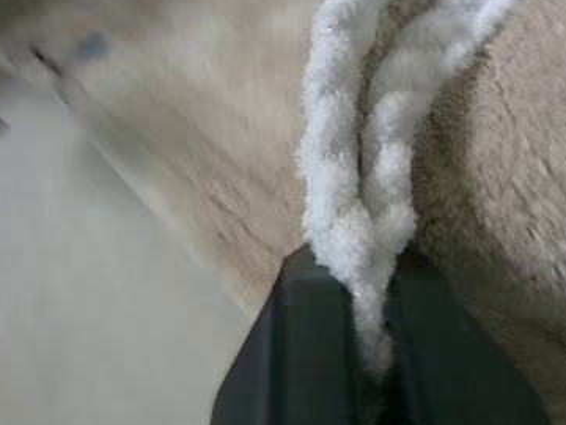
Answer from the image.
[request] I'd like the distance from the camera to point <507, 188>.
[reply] 83 mm
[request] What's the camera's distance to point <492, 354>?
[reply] 67 mm
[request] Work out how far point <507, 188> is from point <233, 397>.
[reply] 45 mm
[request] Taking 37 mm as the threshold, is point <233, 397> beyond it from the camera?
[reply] yes
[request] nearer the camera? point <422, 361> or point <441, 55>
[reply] point <422, 361>
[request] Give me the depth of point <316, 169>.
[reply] 79 mm
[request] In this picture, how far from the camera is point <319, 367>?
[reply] 64 mm
